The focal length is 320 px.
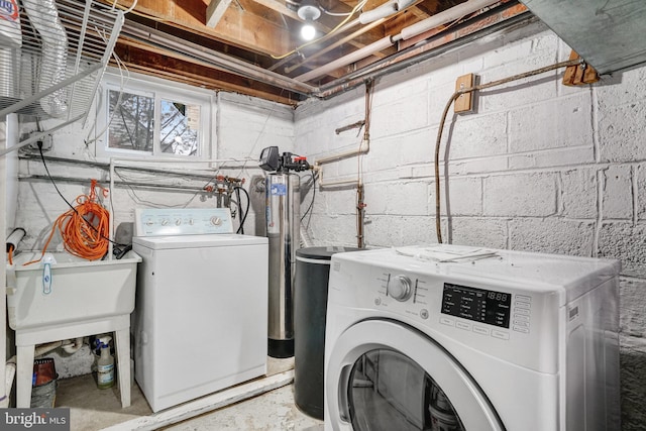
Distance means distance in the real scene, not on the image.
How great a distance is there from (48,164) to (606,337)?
9.28 feet

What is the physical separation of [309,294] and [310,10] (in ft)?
4.72

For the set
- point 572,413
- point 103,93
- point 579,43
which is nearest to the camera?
point 572,413

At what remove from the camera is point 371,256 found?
115 centimetres

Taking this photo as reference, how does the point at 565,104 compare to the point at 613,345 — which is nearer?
the point at 613,345

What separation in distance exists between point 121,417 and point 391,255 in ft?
5.29

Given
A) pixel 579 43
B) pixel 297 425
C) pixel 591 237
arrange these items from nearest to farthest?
pixel 579 43 → pixel 591 237 → pixel 297 425

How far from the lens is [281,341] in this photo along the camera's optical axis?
7.57 feet

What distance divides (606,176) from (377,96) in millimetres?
1382

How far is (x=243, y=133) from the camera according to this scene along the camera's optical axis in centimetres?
272

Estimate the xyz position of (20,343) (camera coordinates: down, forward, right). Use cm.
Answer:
(59, 145, -138)

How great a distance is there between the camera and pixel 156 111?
238 centimetres

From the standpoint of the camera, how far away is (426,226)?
189 centimetres

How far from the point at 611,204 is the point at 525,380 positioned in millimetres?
1017

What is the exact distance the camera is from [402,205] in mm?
2033

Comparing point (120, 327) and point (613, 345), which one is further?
point (120, 327)

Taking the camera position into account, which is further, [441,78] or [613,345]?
[441,78]

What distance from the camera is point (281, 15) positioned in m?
2.06

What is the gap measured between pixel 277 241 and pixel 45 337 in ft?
4.37

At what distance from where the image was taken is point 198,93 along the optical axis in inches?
99.7

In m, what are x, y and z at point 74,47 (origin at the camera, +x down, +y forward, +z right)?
(-0.91, 1.73, -1.35)

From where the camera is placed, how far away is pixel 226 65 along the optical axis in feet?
6.96

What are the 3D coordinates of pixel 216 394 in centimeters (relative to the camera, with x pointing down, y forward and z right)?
(102, 181, -61)
